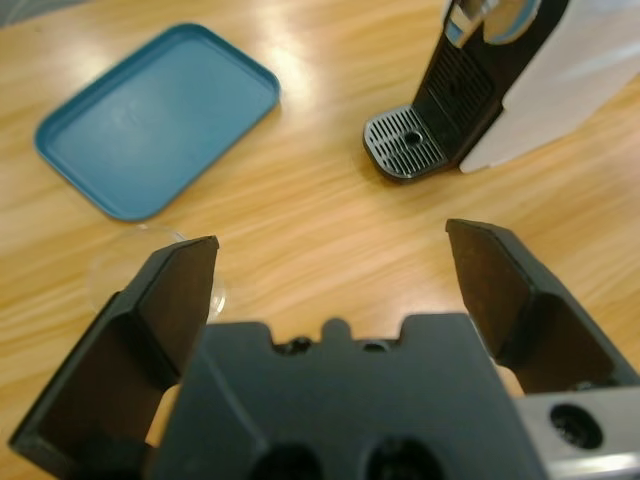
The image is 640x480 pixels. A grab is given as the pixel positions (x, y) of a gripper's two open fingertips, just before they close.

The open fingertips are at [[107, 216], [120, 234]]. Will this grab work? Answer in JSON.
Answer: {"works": false, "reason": "finger_hits_object"}

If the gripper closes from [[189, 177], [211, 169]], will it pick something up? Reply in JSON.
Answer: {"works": false, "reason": "too_narrow"}

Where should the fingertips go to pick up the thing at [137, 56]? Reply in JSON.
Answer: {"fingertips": [[76, 87], [107, 104]]}

